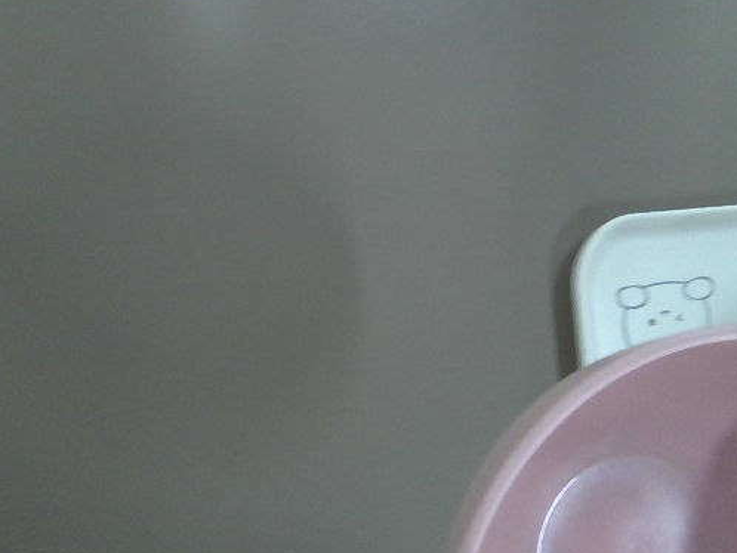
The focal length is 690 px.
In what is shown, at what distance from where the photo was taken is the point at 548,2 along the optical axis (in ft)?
1.155

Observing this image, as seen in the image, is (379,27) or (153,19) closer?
(153,19)

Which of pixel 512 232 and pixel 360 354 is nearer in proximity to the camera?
pixel 360 354

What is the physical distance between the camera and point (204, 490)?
294 mm

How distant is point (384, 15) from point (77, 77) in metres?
0.141

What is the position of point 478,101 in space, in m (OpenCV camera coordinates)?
(0.055, -0.087, 0.338)

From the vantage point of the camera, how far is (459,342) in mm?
327

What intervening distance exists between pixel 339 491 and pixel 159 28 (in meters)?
0.219

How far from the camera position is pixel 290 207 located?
311 millimetres

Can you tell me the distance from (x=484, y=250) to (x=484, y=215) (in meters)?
0.017

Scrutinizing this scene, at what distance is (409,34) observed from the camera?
0.331m

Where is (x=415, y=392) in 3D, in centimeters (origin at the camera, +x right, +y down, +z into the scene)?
(2.2, 5.4, 32.0)

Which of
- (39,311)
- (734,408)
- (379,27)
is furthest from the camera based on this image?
(379,27)

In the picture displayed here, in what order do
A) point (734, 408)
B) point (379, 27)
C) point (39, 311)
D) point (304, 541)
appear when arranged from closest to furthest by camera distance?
point (734, 408) < point (39, 311) < point (304, 541) < point (379, 27)

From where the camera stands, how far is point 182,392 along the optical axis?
0.295 meters

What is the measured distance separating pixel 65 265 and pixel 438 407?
0.570 ft

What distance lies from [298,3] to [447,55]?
0.076 meters

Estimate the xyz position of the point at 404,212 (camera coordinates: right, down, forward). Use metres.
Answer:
(0.017, -0.030, 0.324)

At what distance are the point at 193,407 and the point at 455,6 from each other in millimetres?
227

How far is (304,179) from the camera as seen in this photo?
313mm

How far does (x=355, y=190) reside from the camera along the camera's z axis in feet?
1.047

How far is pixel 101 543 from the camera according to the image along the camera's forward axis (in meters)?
0.283
